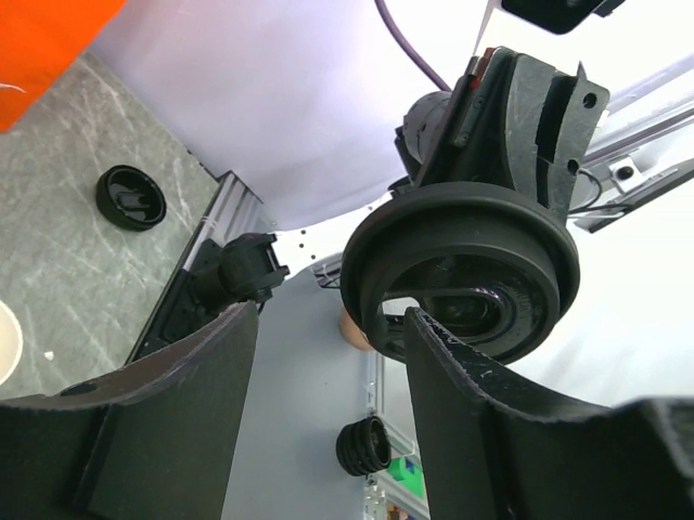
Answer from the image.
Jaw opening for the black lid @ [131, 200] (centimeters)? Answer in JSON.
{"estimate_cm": 8.5}

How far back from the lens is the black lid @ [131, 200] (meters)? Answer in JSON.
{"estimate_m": 0.562}

